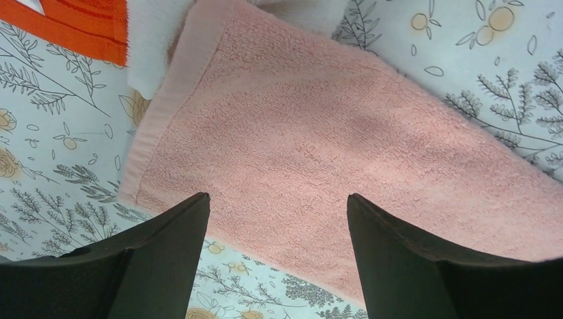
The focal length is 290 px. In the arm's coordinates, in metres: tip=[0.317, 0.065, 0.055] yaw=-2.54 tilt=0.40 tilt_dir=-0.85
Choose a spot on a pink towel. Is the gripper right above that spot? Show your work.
Pink towel: pixel (288, 125)
Spot straight below the gripper: (282, 158)
Offset right in the image: about 0.003 m
Offset up in the image: about 0.024 m
Image right, in the arm's axes = (cos(yaw), sin(yaw)) = (cos(-2.54), sin(-2.54)) = (-0.824, -0.566)
Image up, in the arm's axes = (-sin(yaw), cos(yaw)) = (0.566, -0.824)
Move = offset right * image right + offset up * image up = 0.003 * (-0.824, -0.566) + 0.024 * (0.566, -0.824) = (0.011, -0.021) m
Target = tip + move = (0.317, 0.065) + (0.011, -0.021) = (0.328, 0.044) m
Length of the move = sqrt(0.011^2 + (-0.021)^2) = 0.024 m
Lined up (within 0.02 m)? 0.024 >= 0.02, so no
